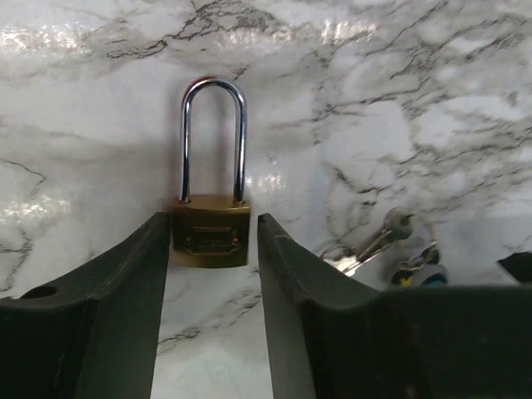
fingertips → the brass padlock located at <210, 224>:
3 millimeters.
